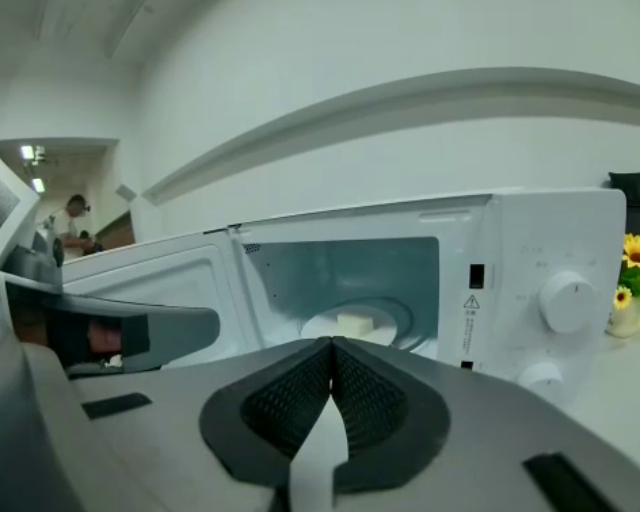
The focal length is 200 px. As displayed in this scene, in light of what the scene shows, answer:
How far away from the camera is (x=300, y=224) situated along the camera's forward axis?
23.4cm

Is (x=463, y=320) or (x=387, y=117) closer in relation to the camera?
(x=463, y=320)

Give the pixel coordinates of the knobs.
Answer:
[568,300]

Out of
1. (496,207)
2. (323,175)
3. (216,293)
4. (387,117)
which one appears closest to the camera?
(496,207)

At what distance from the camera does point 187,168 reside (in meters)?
1.33

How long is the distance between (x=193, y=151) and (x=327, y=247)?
133.2 centimetres

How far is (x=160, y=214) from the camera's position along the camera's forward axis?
1.85 m

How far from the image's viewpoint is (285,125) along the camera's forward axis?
937 millimetres

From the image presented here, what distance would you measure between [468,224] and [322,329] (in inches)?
11.46

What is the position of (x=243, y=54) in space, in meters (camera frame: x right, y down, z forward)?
(-0.478, -1.159, 0.839)

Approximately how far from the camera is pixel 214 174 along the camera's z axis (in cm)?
131.6

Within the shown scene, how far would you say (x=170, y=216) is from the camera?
175.2 centimetres

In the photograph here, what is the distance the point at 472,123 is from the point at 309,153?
0.78 metres

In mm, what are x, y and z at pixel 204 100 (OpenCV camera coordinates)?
(-801, -1012, 1051)

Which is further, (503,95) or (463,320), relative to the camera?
(503,95)

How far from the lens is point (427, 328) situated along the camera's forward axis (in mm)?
300

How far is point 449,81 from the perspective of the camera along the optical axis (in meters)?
0.56
